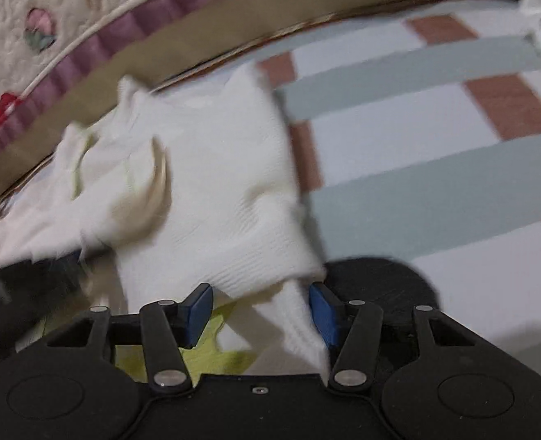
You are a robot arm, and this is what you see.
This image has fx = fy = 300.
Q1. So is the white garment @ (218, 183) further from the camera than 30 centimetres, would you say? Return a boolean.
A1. False

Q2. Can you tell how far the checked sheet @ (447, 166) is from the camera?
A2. Roughly 16.9 centimetres from the viewpoint.

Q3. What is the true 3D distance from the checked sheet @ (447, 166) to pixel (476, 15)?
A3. roughly 24.8 centimetres

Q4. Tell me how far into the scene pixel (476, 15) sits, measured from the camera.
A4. It's about 23.4 centimetres away.

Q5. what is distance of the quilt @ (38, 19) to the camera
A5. That's 25.4 centimetres.

